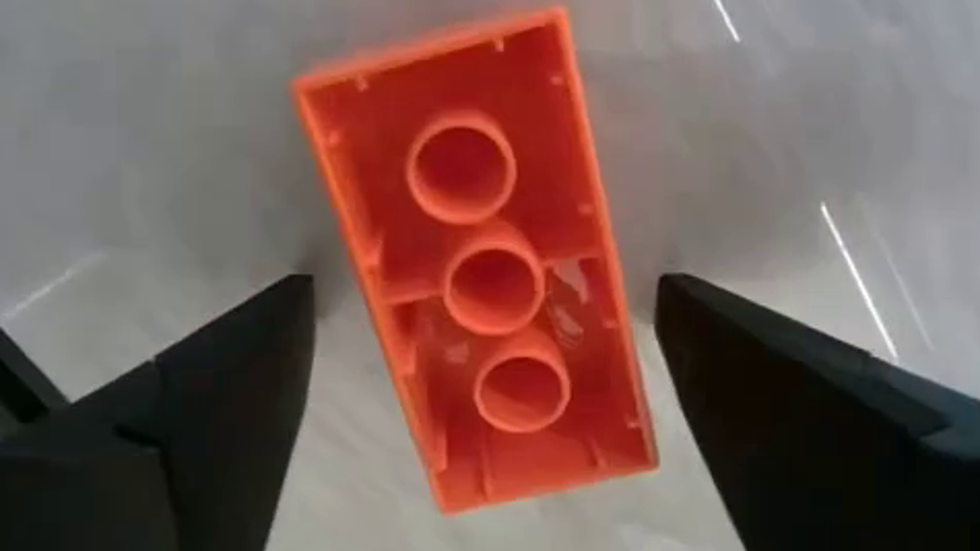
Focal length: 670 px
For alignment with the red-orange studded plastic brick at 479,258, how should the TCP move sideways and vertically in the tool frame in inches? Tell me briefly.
Approximately 0.2 inches to the left and 0.5 inches up.
